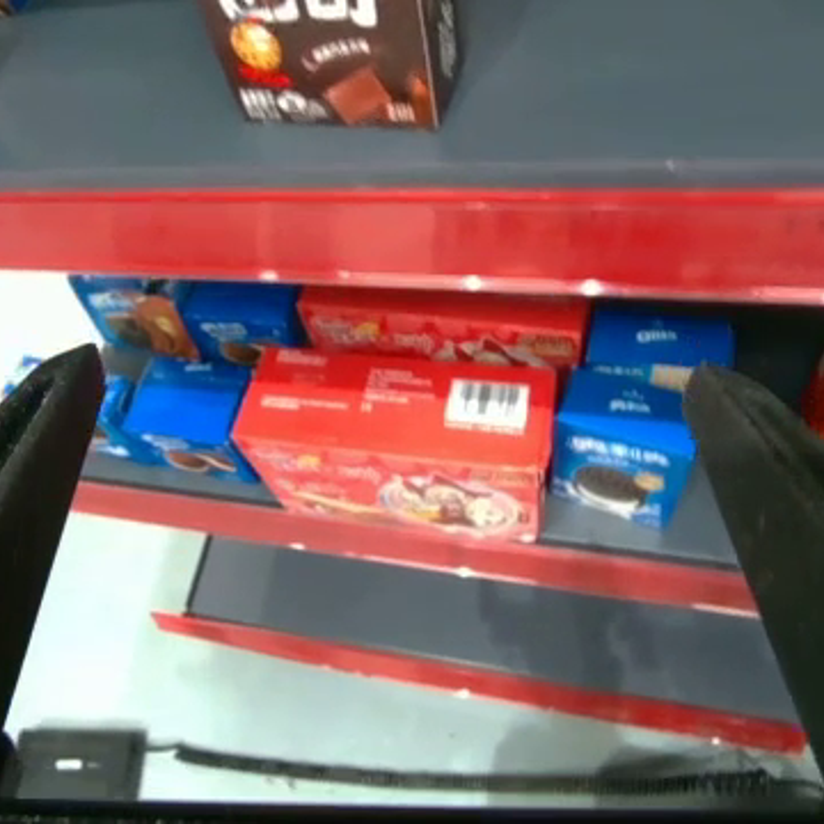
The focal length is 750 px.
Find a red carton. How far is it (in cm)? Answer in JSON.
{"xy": [397, 442], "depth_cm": 55.4}
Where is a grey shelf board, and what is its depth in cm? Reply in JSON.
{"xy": [637, 92], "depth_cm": 28.5}
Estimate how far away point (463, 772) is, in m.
1.061
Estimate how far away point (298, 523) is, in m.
0.714
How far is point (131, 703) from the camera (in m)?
1.207
